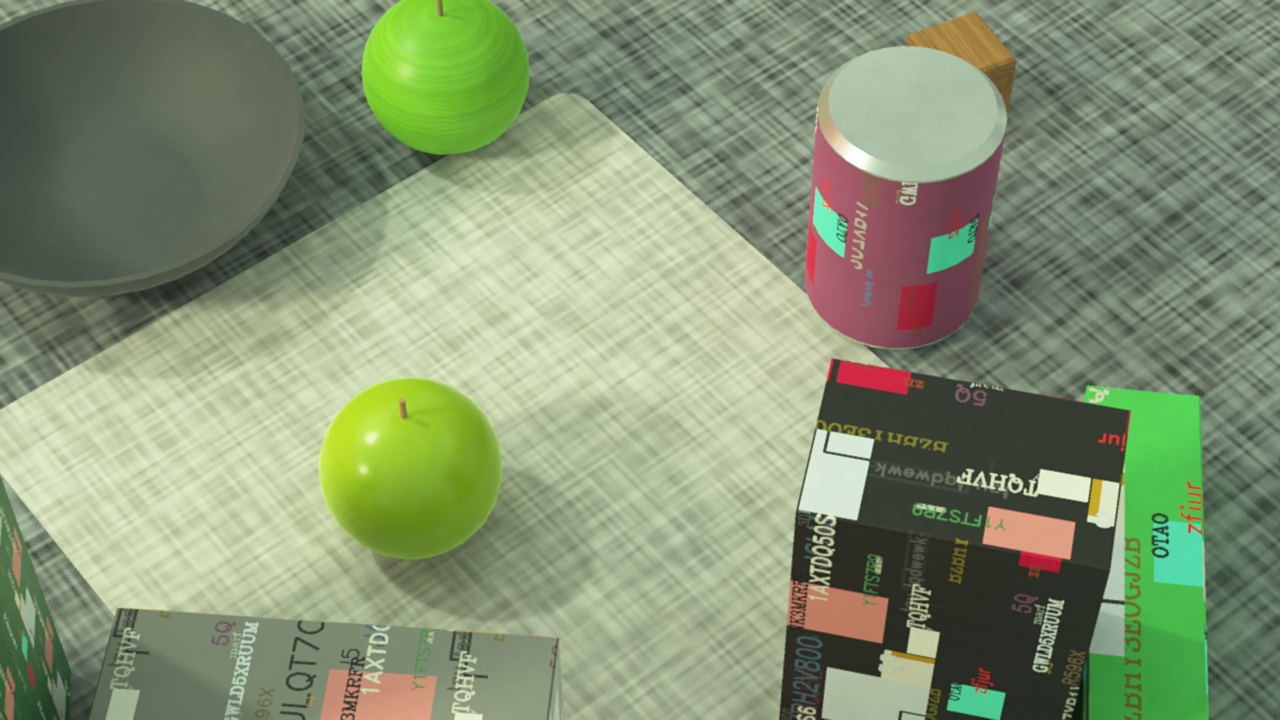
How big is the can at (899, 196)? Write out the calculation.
Real span ≈ 12.6 cm
Endpoints: (878, 347), (921, 47)
Apparent span = √((921 − 878)² + (347 − 47)²) = 303 px
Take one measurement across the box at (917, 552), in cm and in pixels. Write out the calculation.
Real span ≈ 10.0 cm
Endpoints: (794, 537), (1108, 577)
Apparent span = √((1108 − 794)² + (577 − 537)²) = 317 px
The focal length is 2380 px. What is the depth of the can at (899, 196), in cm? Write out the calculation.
Depth = focal length × real span / apparent span = 2380 × 12.6 / 303 = 99.0 cm
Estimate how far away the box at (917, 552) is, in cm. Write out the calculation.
Depth = focal length × real span / apparent span = 2380 × 10.0 / 317 = 75.1 cm
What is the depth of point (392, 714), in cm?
82.1
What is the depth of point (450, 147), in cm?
104.0
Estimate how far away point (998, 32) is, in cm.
111.6
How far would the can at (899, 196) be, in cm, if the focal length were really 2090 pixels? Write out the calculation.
Depth = focal length × real span / apparent span = 2090 × 12.6 / 303 = 86.9 cm
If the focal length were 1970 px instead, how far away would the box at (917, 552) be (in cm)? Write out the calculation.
Depth = focal length × real span / apparent span = 1970 × 10.0 / 317 = 62.1 cm
